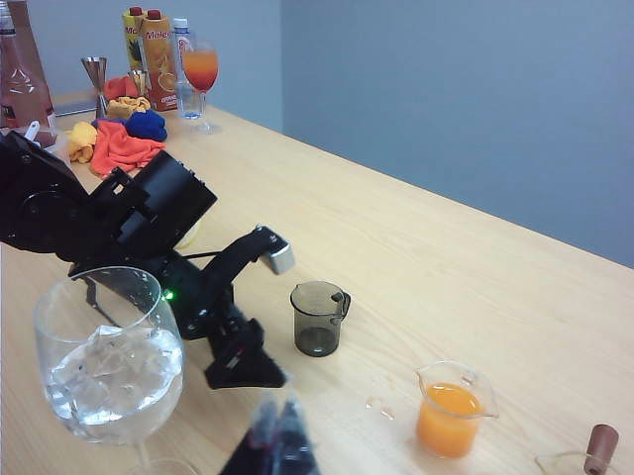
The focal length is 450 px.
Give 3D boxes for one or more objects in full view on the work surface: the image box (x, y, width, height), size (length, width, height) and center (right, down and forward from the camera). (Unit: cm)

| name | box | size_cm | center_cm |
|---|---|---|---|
| glass of orange juice | [416, 361, 82, 97] | [11.0, 7.3, 5.3] | [13.3, 14.2, 41.4] |

